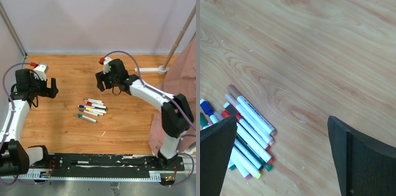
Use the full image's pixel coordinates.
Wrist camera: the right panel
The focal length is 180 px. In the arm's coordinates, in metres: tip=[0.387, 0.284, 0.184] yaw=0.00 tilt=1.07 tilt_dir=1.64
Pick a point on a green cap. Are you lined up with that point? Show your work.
Green cap: pixel (201, 119)
Spot straight below the gripper: (296, 126)
Offset right in the image ≈ -0.174 m
Offset up in the image ≈ 0.011 m
Image right, in the arm's axes = (cos(yaw), sin(yaw)) = (cos(0.00), sin(0.00)) = (1.000, 0.000)
Image up, in the arm's axes = (-sin(yaw), cos(yaw)) = (0.000, 1.000)
Move = offset right · image right + offset up · image up = -0.174 · (1.000, 0.000) + 0.011 · (0.000, 1.000) = (-0.174, 0.011) m
New position = tip + move = (0.387, 0.284) + (-0.174, 0.011) = (0.213, 0.295) m
Distance to move = √((-0.174)² + 0.011²) = 0.174 m
Lined up (within 0.02 m)? 0.174 ≥ 0.02, so no
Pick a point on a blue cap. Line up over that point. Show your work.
Blue cap: pixel (206, 108)
Spot straight below the gripper: (296, 126)
Offset right in the image ≈ -0.163 m
Offset up in the image ≈ 0.031 m
Image right, in the arm's axes = (cos(yaw), sin(yaw)) = (cos(0.00), sin(0.00)) = (1.000, 0.000)
Image up, in the arm's axes = (-sin(yaw), cos(yaw)) = (0.000, 1.000)
Move = offset right · image right + offset up · image up = -0.163 · (1.000, 0.000) + 0.031 · (0.000, 1.000) = (-0.163, 0.031) m
New position = tip + move = (0.387, 0.284) + (-0.163, 0.031) = (0.224, 0.315) m
Distance to move = √((-0.163)² + 0.031²) = 0.166 m
Already lined up (within 0.02 m)? 0.166 ≥ 0.02, so no
